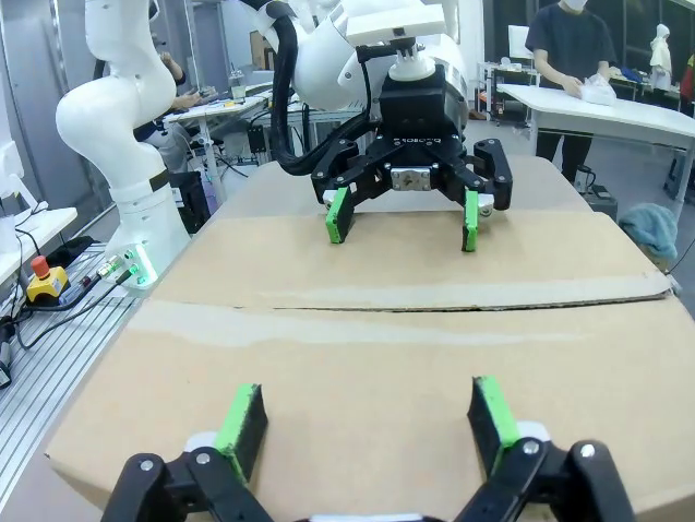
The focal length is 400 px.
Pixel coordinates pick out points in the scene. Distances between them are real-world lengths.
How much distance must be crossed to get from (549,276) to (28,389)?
2.357ft

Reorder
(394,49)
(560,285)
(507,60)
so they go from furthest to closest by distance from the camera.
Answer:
(507,60) → (394,49) → (560,285)

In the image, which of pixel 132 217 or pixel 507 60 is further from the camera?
pixel 507 60

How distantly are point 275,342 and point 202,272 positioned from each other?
0.104 meters

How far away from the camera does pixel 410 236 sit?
0.903 feet

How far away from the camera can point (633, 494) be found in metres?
0.093

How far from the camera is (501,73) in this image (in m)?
3.936

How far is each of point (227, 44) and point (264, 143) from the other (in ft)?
12.929

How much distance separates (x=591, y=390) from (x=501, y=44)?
5.676m

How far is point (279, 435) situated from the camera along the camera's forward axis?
0.137 m

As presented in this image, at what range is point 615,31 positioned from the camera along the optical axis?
451.5 cm

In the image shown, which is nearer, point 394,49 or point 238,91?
point 394,49

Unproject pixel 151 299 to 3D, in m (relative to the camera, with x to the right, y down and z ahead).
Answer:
(-0.128, 0.025, 0.234)

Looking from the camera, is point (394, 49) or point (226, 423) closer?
point (226, 423)

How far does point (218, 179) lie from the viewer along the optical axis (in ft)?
7.278

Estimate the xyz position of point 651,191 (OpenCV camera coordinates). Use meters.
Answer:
(2.414, -0.569, 2.431)

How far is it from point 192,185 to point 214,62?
3611 mm

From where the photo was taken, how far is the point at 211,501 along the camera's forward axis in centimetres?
7.7

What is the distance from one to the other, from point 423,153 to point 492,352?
0.578 feet

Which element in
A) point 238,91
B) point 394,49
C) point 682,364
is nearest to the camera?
point 682,364

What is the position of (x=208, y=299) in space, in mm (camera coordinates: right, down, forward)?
(-85, 23, 230)

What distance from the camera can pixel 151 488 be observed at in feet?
0.249

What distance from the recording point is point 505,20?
14.255 feet
